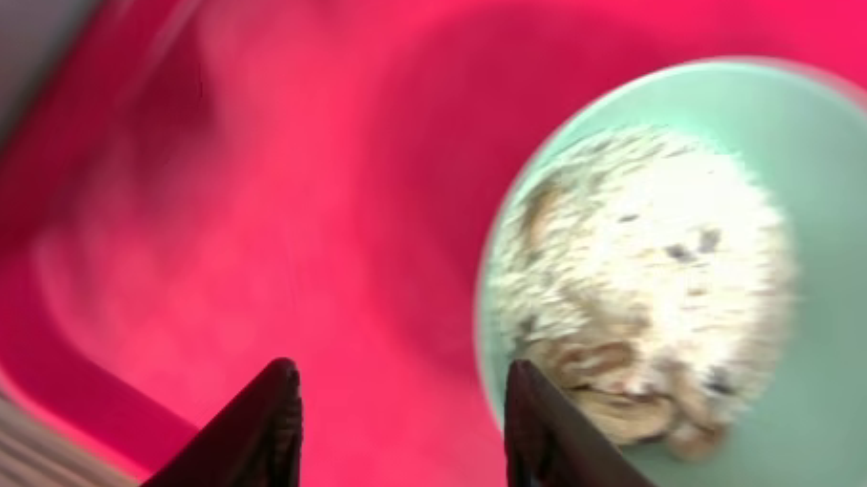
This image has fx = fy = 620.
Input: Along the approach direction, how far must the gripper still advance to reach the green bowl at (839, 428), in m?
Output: 0.055
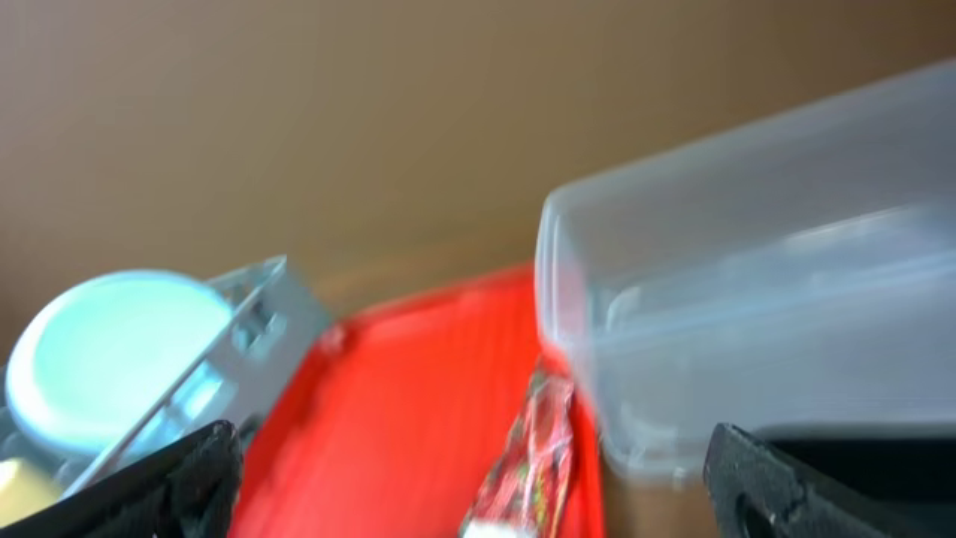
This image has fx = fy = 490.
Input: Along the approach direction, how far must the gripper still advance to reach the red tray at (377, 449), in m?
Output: 0.205
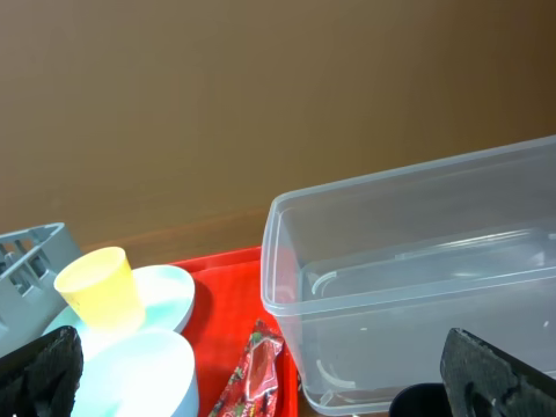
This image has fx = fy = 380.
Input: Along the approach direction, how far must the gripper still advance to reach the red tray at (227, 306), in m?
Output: 0.263
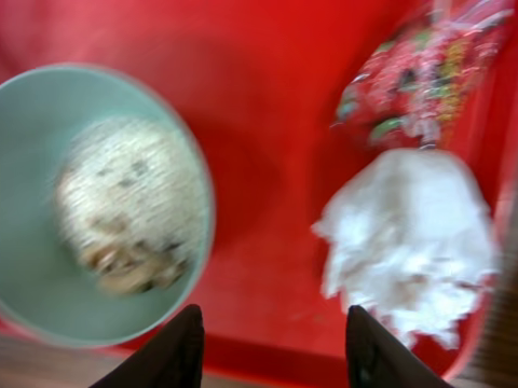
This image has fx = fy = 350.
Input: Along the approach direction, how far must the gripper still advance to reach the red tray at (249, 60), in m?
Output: 0.123
